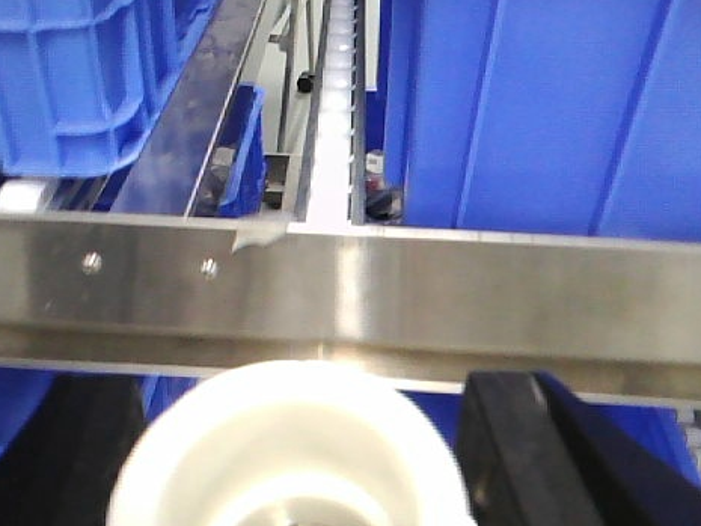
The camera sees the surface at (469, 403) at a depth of 4.2 in.
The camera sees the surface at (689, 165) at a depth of 12.9 in.
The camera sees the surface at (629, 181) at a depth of 13.1 in.
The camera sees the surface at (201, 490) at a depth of 3.8 in.
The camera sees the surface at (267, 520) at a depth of 4.2 in.
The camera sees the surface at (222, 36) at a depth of 20.5 in.
